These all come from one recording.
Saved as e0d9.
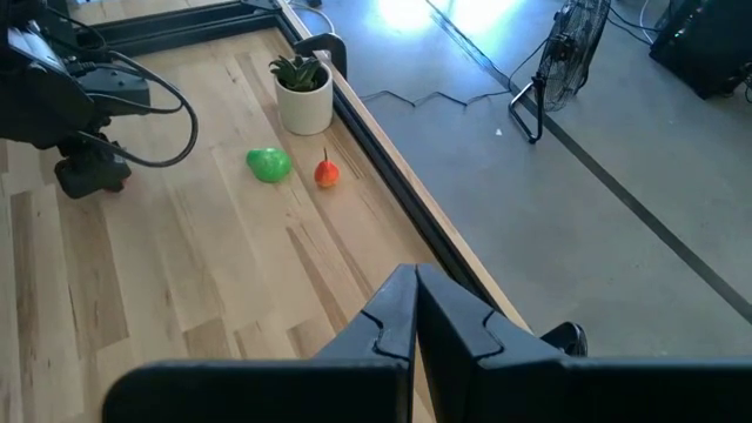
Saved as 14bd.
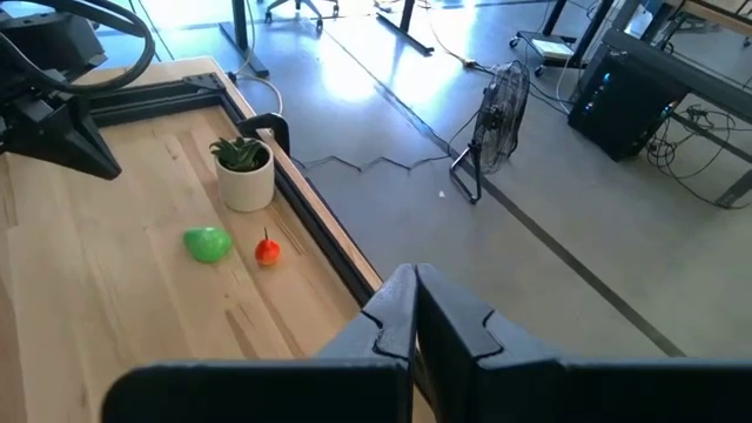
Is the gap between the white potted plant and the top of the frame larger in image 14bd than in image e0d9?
yes
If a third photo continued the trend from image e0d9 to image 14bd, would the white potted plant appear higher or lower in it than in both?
lower
